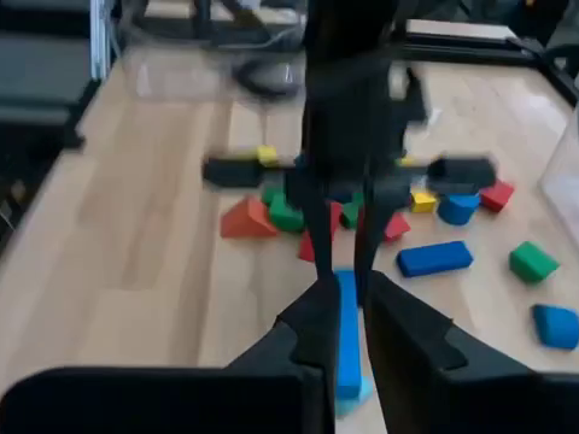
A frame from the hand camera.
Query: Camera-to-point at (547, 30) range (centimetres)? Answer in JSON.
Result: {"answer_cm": 222.2}
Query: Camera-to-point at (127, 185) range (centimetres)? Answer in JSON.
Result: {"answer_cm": 44.0}
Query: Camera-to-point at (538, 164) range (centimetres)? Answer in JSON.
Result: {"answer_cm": 49.8}
